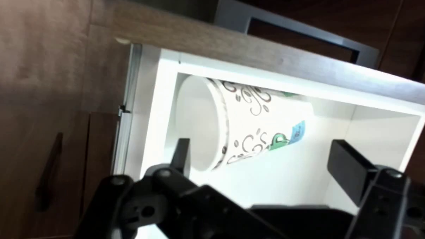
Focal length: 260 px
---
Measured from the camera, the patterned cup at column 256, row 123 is 21.7 cm away.
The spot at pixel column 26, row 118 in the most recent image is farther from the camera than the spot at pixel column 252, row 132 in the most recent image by 46.0 cm.
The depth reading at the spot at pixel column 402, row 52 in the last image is 39.8 cm.
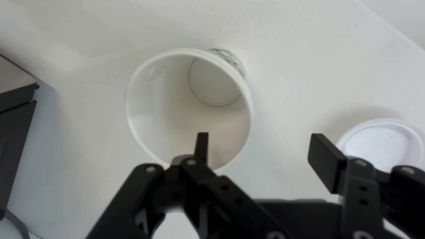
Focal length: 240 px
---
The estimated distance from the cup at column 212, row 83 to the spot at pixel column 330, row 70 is 12.7 cm.
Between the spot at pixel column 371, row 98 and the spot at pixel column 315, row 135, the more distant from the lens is the spot at pixel column 371, row 98.
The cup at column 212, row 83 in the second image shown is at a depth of 28.5 cm.
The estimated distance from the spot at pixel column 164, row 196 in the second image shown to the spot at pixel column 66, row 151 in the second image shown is 35.0 cm.
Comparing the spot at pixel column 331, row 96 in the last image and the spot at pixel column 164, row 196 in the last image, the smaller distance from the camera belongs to the spot at pixel column 164, row 196 in the last image.
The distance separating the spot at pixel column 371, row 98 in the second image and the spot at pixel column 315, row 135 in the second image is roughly 14.9 cm.
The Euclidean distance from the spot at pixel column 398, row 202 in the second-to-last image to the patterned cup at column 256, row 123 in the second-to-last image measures 13.3 cm.
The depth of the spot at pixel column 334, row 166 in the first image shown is 15.4 cm.
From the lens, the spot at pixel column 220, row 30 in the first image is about 15.2 cm away.
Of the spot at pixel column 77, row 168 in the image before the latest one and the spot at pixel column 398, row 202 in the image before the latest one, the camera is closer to the spot at pixel column 398, row 202 in the image before the latest one.
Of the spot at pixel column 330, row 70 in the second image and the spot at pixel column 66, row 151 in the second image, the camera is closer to the spot at pixel column 330, row 70 in the second image.
